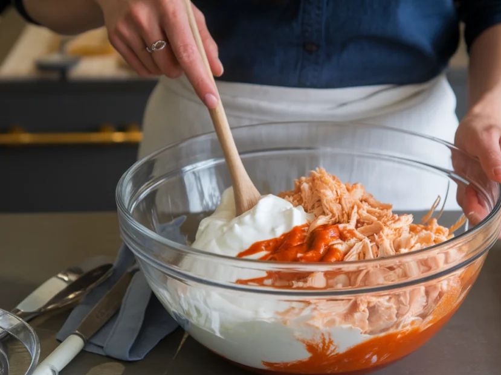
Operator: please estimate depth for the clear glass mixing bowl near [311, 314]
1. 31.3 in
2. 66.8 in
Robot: 1
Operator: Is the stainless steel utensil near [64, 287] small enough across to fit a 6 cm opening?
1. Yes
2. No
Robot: 1
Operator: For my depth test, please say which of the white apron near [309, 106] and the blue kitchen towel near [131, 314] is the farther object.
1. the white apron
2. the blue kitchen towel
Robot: 1
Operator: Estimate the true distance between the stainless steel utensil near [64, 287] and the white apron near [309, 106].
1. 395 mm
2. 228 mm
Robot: 1
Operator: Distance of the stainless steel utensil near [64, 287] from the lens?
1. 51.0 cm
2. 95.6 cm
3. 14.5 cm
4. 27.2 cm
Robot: 2
